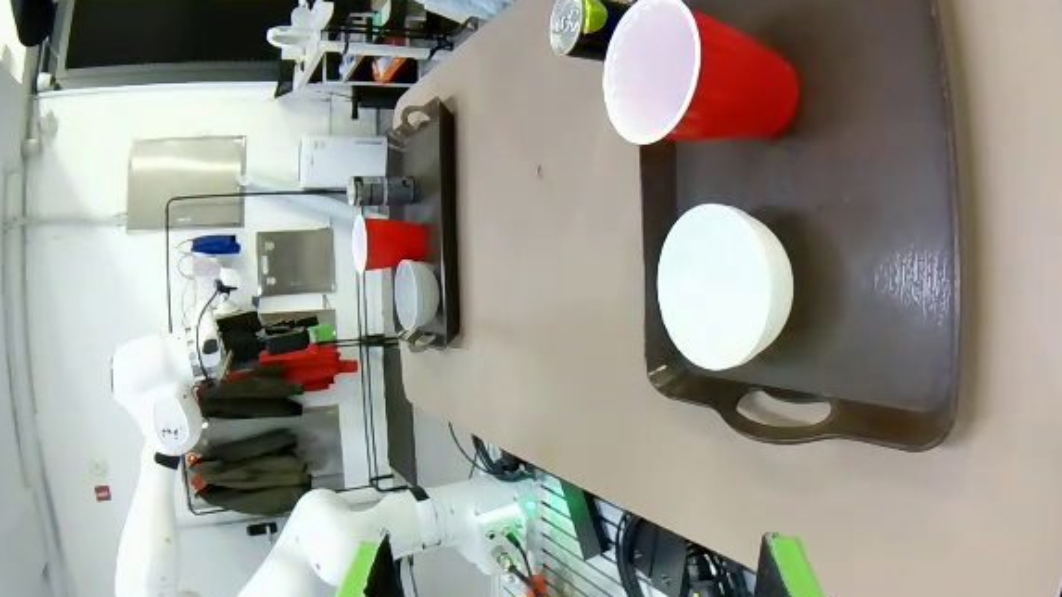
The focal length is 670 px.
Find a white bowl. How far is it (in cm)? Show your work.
Location: (725, 271)
Edges: (724, 206), (724, 369)
Apparent size = 369 - 206 = 163 px
Actual size ≈ 10.8 cm
Distance = focal length · actual size / apparent size = 670 · 10.8 / 163 = 44.4 cm
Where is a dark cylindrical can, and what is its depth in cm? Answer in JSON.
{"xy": [584, 19], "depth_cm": 44.0}
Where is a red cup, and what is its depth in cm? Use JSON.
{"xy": [658, 95], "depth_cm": 41.5}
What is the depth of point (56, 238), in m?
3.704
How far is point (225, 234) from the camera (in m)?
4.234
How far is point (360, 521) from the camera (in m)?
1.052
